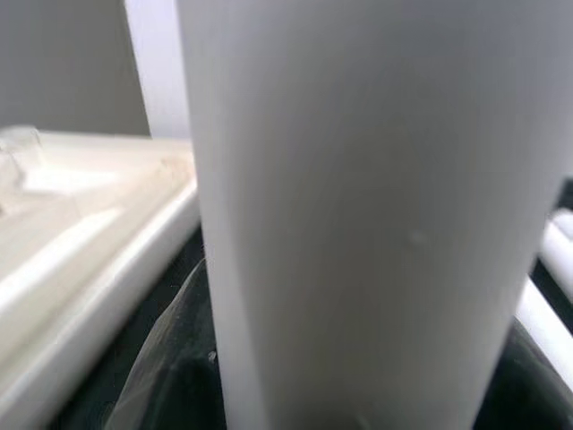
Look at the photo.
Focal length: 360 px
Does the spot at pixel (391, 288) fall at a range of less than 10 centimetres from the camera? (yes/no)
yes

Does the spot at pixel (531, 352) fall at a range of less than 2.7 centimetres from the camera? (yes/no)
no

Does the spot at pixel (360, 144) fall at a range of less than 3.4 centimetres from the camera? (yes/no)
no

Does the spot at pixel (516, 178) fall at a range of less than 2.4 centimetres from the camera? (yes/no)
no

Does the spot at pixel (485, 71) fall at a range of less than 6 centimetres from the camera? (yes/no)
yes

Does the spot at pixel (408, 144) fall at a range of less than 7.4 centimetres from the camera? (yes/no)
yes

